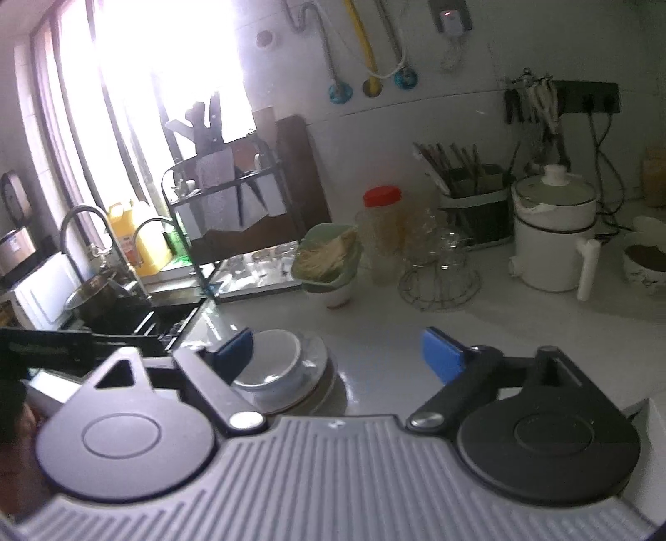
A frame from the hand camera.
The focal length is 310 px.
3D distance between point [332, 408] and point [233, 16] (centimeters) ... 87.6
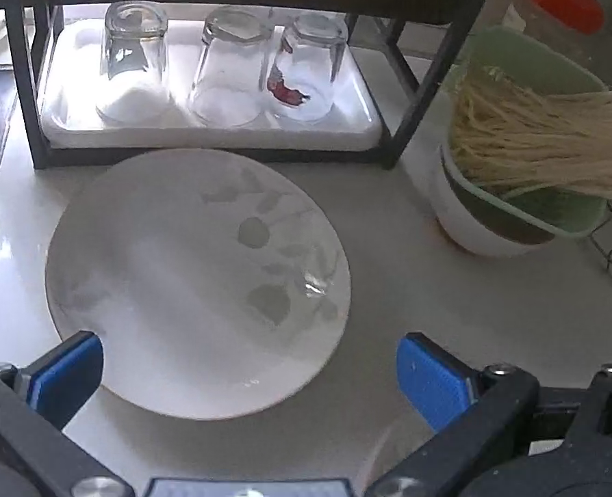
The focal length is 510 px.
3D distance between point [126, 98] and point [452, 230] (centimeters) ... 27.0
